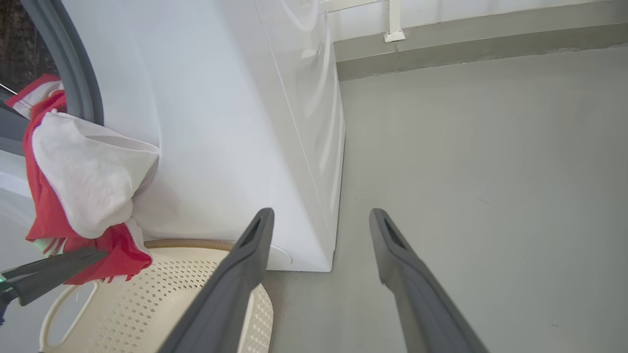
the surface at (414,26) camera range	96.0 centimetres.
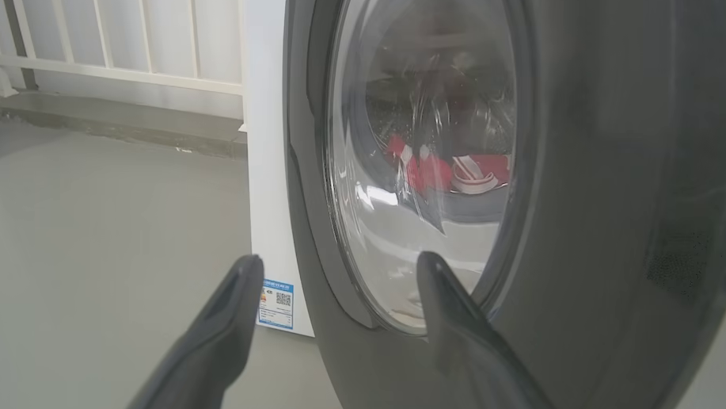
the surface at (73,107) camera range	139.6 centimetres.
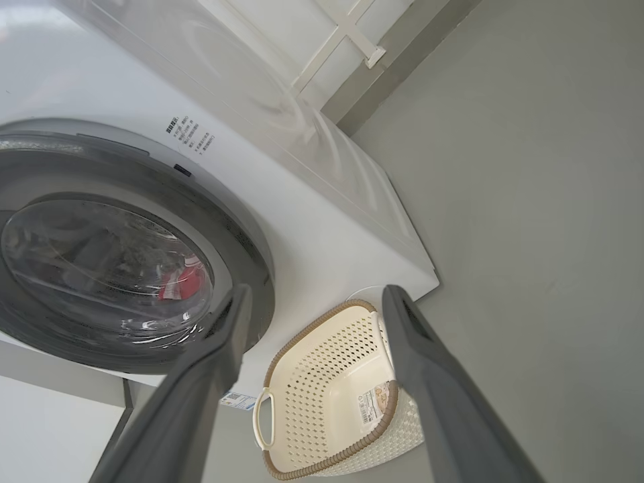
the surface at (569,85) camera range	59.4 centimetres.
